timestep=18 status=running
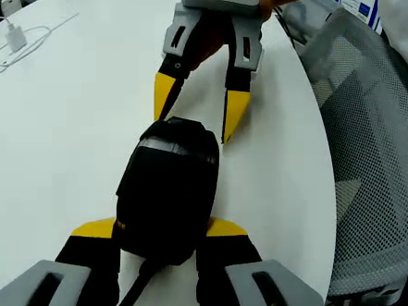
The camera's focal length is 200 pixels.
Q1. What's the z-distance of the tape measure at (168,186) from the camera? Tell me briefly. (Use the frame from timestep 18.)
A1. Maybe 80mm.

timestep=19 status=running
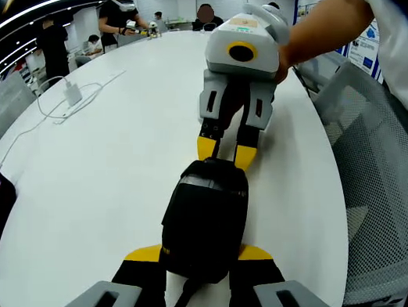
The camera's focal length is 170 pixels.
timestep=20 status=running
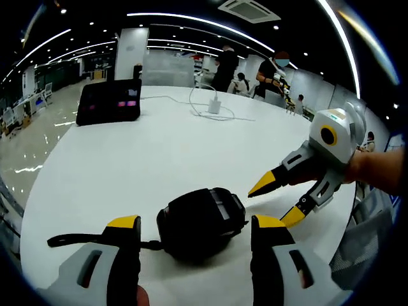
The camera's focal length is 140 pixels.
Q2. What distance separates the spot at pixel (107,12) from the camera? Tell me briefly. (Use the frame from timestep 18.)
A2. Depth: 369mm.

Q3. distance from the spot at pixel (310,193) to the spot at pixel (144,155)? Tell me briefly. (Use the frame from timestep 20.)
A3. They're about 299mm apart.

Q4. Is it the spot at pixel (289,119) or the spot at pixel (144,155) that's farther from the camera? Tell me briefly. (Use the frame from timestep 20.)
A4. The farther one is the spot at pixel (289,119).

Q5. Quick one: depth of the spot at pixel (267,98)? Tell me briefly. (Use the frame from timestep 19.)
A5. The depth is 172mm.

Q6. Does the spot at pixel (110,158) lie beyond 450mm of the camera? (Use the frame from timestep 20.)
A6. No

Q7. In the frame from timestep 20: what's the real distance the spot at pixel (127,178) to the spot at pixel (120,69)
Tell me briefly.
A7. 5000mm or so.

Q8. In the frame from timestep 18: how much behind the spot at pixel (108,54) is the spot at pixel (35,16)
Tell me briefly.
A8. by 111mm

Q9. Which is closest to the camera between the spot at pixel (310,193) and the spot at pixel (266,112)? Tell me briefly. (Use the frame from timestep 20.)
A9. Should be the spot at pixel (310,193).

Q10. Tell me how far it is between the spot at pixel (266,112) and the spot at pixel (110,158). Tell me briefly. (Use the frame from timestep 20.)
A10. 930mm

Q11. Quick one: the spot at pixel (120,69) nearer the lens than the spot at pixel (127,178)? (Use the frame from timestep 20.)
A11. No

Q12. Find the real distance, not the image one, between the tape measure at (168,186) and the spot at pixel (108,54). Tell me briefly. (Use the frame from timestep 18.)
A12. ~284mm

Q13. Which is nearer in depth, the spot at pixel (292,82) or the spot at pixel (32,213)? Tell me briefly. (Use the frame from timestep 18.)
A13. Pretty sure it's the spot at pixel (32,213).

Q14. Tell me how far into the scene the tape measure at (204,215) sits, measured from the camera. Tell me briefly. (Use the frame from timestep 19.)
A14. About 75mm.

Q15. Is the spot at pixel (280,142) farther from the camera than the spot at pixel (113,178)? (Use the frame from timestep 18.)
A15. Yes

